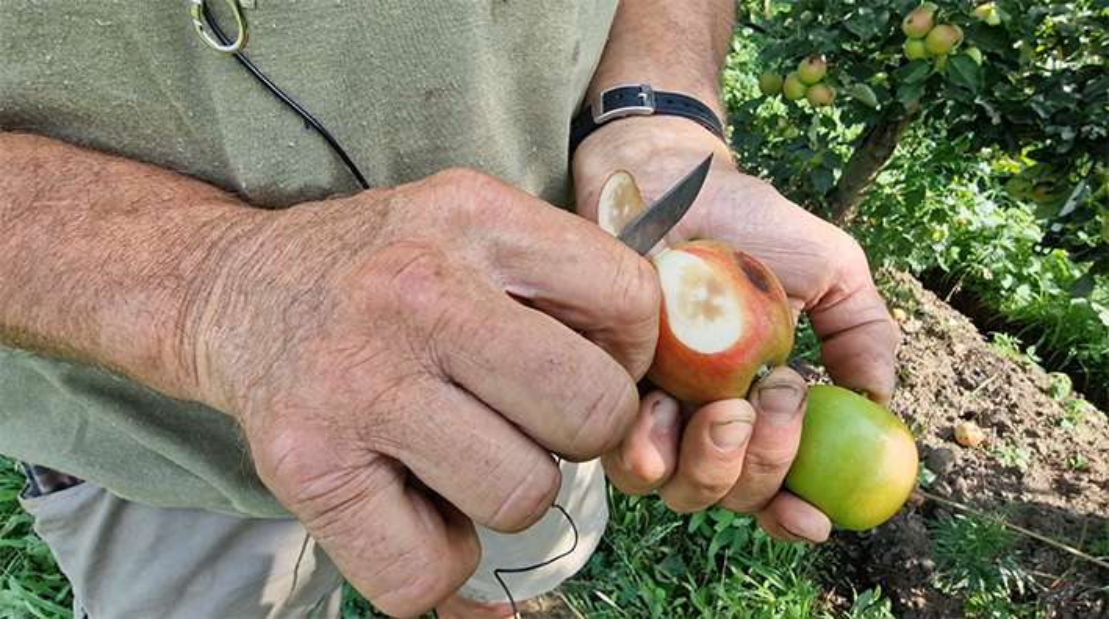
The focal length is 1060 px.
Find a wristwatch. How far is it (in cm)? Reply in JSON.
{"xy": [638, 107], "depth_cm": 49.1}
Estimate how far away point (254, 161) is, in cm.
37.3
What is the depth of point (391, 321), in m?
0.303
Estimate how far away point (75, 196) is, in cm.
34.4
